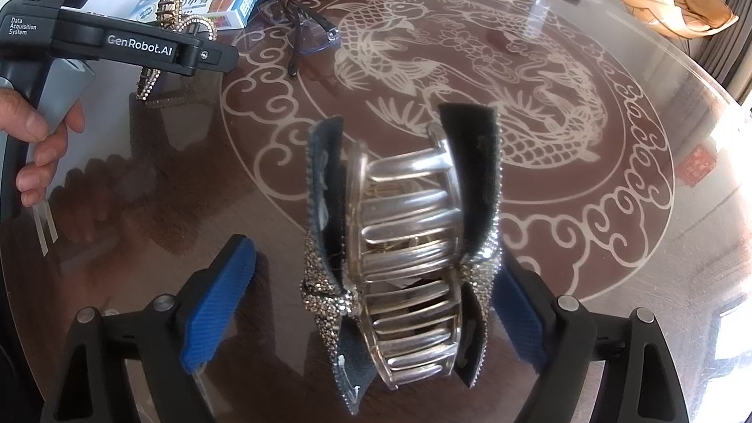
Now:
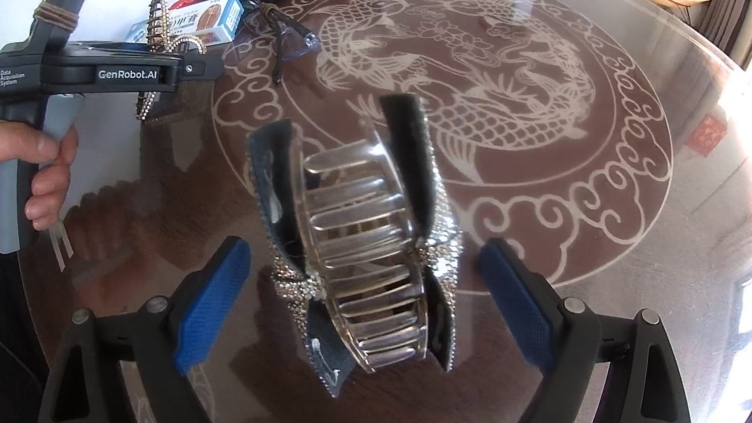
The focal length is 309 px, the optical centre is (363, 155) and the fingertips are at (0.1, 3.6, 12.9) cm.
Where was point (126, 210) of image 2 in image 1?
[116, 194]
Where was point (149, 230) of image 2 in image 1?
[139, 220]
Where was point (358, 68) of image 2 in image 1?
[378, 70]
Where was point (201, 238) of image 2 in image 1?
[198, 232]
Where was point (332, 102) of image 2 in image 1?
[348, 102]
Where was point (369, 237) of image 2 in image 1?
[417, 252]
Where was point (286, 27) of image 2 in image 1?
[304, 19]
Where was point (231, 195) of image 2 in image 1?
[237, 190]
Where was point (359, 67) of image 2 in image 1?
[380, 69]
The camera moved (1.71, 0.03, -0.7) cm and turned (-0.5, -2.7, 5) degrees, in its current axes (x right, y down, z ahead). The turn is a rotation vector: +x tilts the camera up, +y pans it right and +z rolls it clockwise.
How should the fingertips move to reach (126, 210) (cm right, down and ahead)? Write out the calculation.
Same point in image 1: (116, 194)
Lens distortion: too large to triangulate
Depth ≈ 14.9 cm
Right of the camera ≈ -14.9 cm
Down from the camera ≈ 3.4 cm
Offset = (right, down, depth) - fingertips = (-14.9, 3.4, 14.9) - (0.1, 3.6, 12.9) = (-15.0, -0.2, 2.0) cm
Between the fingers? no
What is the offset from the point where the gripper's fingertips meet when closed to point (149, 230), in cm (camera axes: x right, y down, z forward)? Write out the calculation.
Same point in image 1: (139, 220)
Lens distortion: too large to triangulate
Depth ≈ 13.9 cm
Right of the camera ≈ -12.1 cm
Down from the camera ≈ 4.2 cm
Offset = (right, down, depth) - fingertips = (-12.1, 4.2, 13.9) - (0.1, 3.6, 12.9) = (-12.2, 0.6, 1.0) cm
Between the fingers? no
